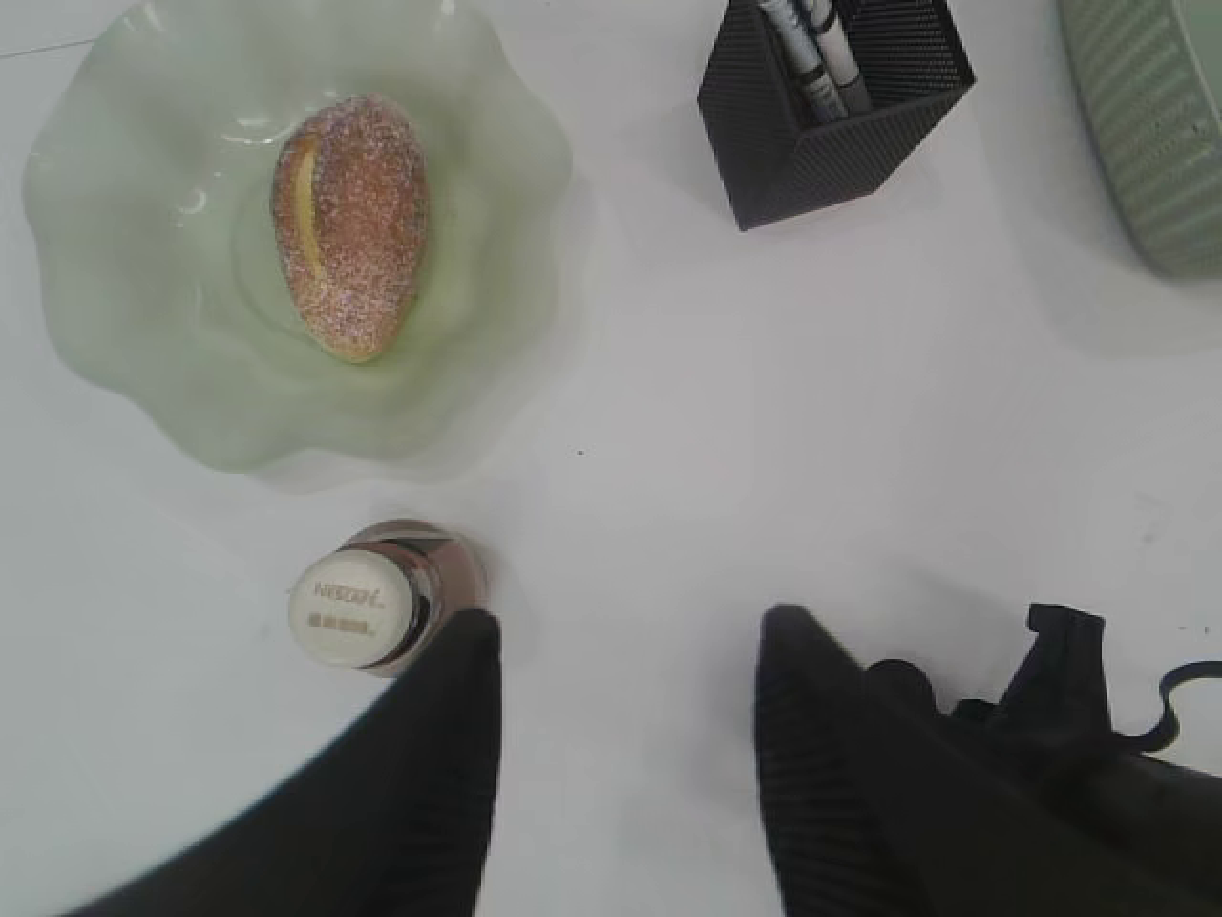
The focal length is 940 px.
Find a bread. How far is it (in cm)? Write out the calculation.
Pixel: (348, 228)
Edges: (350, 98), (350, 362)
Size in the image = 362 - 98 = 264 px
Physical size ≈ 11.2 cm
Depth = focal length × physical size / size in the image = 940 × 11.2 / 264 = 39.9 cm
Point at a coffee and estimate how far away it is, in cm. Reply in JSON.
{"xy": [359, 602], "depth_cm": 25.8}
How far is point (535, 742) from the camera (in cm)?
41.7
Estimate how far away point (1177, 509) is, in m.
0.452
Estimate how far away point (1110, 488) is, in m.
0.451
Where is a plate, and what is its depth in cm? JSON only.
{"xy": [115, 287], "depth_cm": 39.3}
